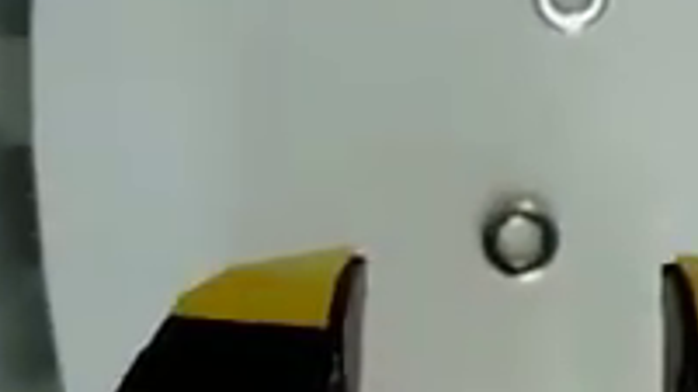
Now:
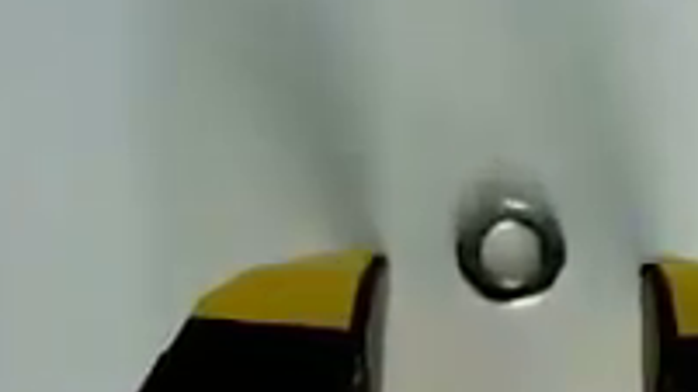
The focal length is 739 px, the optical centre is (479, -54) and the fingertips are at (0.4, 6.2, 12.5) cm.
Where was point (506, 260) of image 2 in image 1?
[518, 244]
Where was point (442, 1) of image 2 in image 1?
[472, 55]
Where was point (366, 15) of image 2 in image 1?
[413, 65]
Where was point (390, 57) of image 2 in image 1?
[431, 95]
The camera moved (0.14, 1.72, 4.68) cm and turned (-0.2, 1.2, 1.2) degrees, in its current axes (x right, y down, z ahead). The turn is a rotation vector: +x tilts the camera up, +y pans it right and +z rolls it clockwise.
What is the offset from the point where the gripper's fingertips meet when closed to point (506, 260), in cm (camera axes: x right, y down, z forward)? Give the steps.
Same point in image 1: (518, 244)
Lens distortion: too large to triangulate
Depth by eye ≈ 12.1 cm
Right of the camera ≈ 0.5 cm
Down from the camera ≈ 5.5 cm
Offset = (right, down, depth) − fingertips = (0.5, 5.5, 12.1) − (0.4, 6.2, 12.5) = (0.1, -0.7, -0.4) cm
Is that point where the fingertips would close? yes
